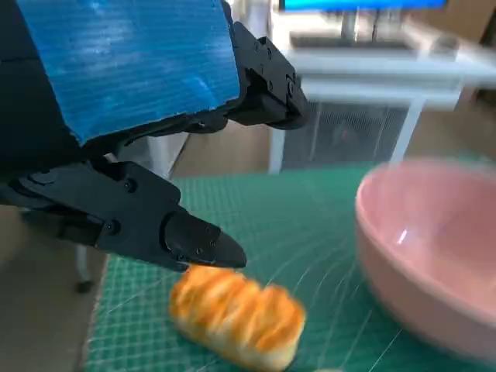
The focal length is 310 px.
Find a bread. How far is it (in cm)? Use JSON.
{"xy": [236, 316], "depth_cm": 21.1}
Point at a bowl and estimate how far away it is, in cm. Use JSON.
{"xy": [434, 256], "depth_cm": 31.3}
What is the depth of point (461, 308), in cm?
17.6
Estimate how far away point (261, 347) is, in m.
0.20
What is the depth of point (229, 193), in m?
0.41
